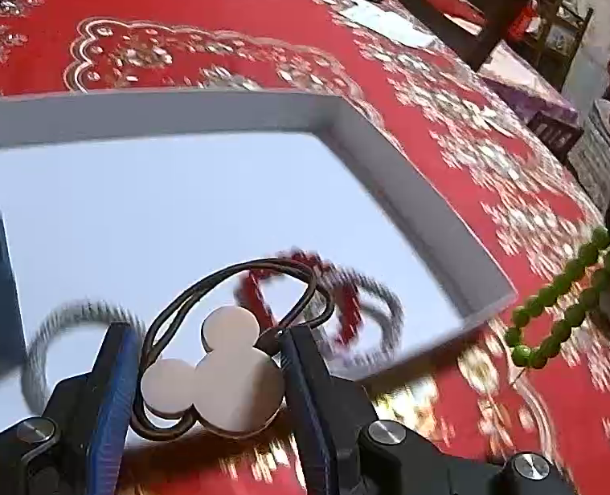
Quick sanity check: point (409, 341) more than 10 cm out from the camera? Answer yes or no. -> Yes
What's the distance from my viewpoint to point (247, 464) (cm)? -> The z-distance from the camera to point (247, 464) is 19.1 cm.
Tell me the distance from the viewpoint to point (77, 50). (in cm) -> Point (77, 50) is at a depth of 37.4 cm.
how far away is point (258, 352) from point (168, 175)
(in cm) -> Measured point to point, point (168, 175) and point (258, 352) are 19.5 cm apart.
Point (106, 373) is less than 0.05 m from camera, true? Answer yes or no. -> No
